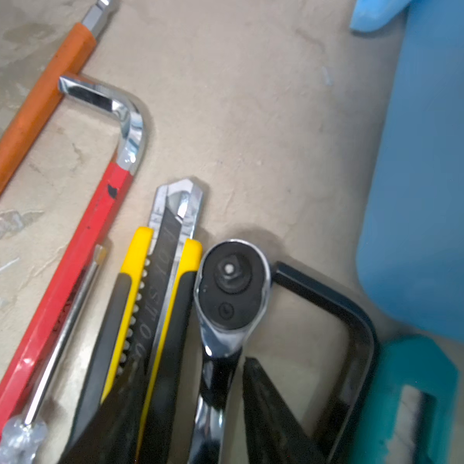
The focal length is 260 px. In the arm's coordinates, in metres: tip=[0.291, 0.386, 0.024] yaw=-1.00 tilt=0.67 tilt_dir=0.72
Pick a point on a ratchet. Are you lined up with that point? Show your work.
Ratchet: pixel (229, 289)
Where the gripper would land if it went straight down: (194, 369)
Offset right in the image ≈ 0.013 m
Offset up in the image ≈ 0.030 m
Image right, in the arm's axes = (cos(yaw), sin(yaw)) = (cos(-1.00), sin(-1.00)) = (0.540, -0.841)
Image up, in the arm's axes = (-sin(yaw), cos(yaw)) = (0.841, 0.540)
Move = offset right × image right + offset up × image up = 0.013 × (0.540, -0.841) + 0.030 × (0.841, 0.540) = (0.032, 0.005) m
New position = tip + move = (0.291, 0.386) + (0.032, 0.005) = (0.323, 0.391) m
Distance to move = √(0.032² + 0.005²) = 0.032 m
Lined up (within 0.02 m)? 0.032 ≥ 0.02, so no
